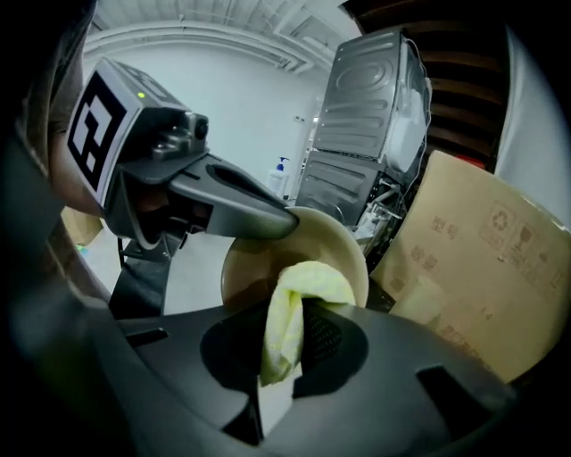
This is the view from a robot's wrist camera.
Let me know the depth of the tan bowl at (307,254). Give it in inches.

about 5.0in

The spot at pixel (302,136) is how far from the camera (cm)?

about 209.5cm

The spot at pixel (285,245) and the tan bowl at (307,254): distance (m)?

about 0.023m

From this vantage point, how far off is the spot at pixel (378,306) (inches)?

about 8.6in

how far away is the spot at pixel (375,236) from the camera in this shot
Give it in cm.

about 23.7cm

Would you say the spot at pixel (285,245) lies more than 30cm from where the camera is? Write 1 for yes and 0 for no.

0

